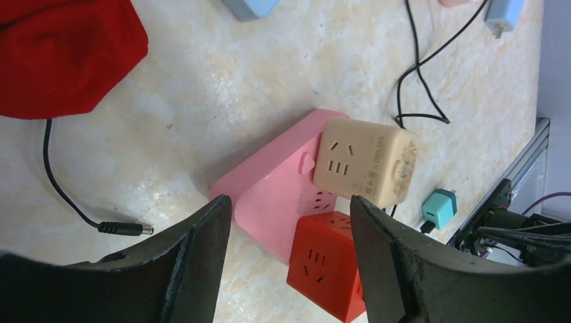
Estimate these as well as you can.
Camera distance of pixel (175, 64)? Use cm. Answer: 19.0 cm
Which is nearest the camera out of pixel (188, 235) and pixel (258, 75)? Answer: pixel (188, 235)
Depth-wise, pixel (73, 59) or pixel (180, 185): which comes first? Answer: pixel (73, 59)
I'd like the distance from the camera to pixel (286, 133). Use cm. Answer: 23.3 cm
